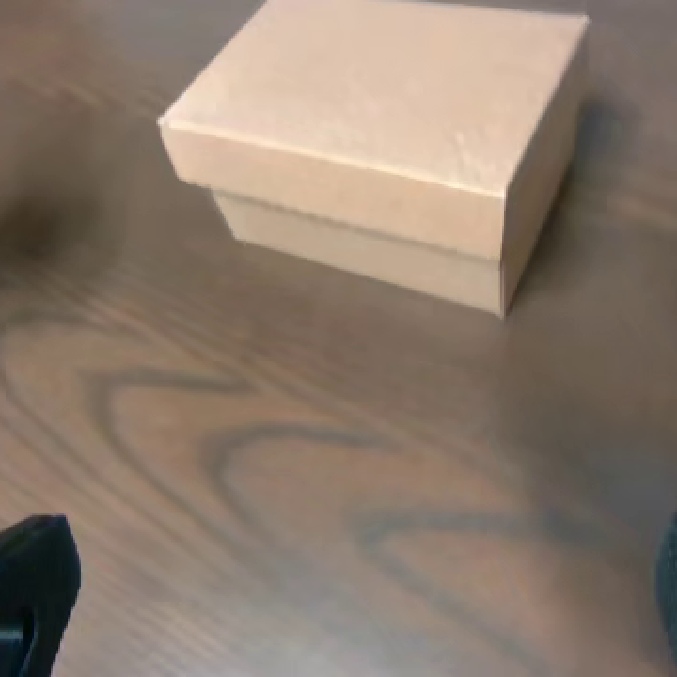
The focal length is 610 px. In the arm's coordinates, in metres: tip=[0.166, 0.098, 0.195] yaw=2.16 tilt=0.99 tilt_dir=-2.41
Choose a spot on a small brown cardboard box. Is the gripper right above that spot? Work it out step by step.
Small brown cardboard box: pixel (369, 125)
Where the gripper would land: (462, 656)
Offset right in the image ≈ -0.020 m
Offset up in the image ≈ 0.222 m
Image right, in the arm's axes = (cos(yaw), sin(yaw)) = (cos(2.16), sin(2.16)) = (-0.556, 0.831)
Image up, in the arm's axes = (-sin(yaw), cos(yaw)) = (-0.831, -0.556)
Move = offset right × image right + offset up × image up = -0.020 × (-0.556, 0.831) + 0.222 × (-0.831, -0.556) = (-0.173, -0.140) m
Target = tip + move = (0.166, 0.098) + (-0.173, -0.140) = (-0.007, -0.042) m
Distance to move = √((-0.173)² + (-0.140)²) = 0.223 m
Lined up (within 0.02 m)? 0.223 ≥ 0.02, so no
